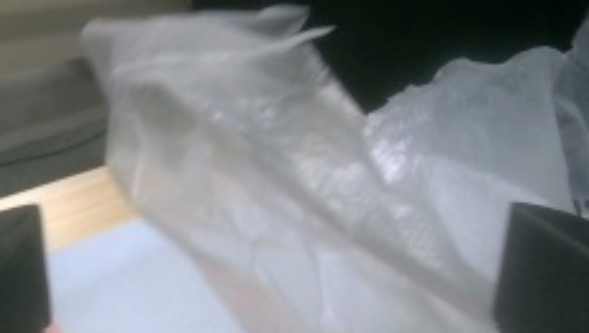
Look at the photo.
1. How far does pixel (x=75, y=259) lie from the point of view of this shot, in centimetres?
Its depth is about 37.6 centimetres.
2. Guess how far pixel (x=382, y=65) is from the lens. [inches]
About 55.1 inches from the camera.
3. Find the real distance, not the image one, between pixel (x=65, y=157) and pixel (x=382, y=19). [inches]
Best guess: 38.5 inches.
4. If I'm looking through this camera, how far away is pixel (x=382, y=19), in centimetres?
Approximately 140.9 centimetres.
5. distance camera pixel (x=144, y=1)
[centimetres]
I'd estimate 176.2 centimetres.
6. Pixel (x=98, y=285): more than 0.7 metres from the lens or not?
No.
